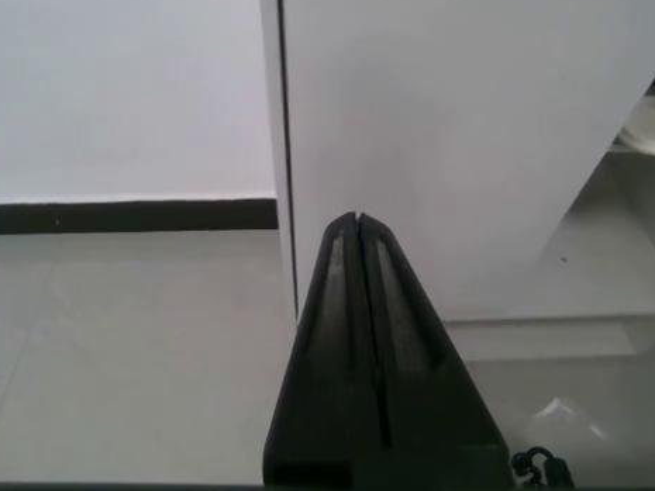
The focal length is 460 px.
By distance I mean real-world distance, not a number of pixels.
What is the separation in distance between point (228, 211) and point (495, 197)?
39.7 cm

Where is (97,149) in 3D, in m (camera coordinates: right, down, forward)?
(-0.280, -0.117, 0.550)

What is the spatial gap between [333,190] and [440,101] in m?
0.09

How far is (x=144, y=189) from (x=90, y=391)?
0.852 ft

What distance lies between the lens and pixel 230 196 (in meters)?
0.61

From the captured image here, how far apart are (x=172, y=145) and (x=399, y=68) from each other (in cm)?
38.4

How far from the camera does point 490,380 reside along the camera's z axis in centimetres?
56.5

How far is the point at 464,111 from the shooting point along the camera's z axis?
0.27 meters

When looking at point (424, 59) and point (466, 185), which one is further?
point (466, 185)

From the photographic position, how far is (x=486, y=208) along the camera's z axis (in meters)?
0.34

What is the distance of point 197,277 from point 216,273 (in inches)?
0.98

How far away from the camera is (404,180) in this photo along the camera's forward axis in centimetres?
30.8

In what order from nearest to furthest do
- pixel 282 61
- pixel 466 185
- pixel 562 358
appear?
pixel 282 61
pixel 466 185
pixel 562 358

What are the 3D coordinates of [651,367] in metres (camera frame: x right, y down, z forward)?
(0.414, 0.157, 0.587)

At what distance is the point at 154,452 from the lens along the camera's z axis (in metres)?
0.50

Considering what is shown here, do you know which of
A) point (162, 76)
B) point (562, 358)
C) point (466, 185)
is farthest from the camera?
point (562, 358)

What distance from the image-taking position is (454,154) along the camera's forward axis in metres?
0.29

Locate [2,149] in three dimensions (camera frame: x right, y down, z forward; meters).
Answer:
(-0.394, -0.116, 0.543)

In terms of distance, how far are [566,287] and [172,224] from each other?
1.654 feet

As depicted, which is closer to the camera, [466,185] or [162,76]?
[466,185]

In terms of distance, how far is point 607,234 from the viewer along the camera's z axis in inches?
21.02

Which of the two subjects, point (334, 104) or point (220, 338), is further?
point (220, 338)

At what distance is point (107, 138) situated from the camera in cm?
53.9
